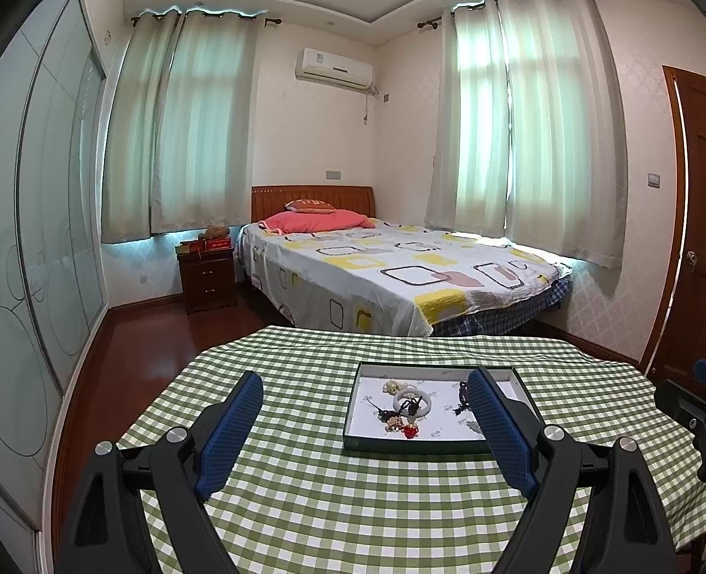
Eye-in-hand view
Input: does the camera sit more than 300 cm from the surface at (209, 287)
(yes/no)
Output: no
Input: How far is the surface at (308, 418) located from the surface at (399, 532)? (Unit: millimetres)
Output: 255 mm
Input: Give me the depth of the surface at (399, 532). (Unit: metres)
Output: 0.256 m
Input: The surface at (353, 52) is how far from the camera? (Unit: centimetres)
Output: 250.0 cm
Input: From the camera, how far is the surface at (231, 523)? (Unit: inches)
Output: 9.9 in
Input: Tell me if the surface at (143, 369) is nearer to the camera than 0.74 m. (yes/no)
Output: no
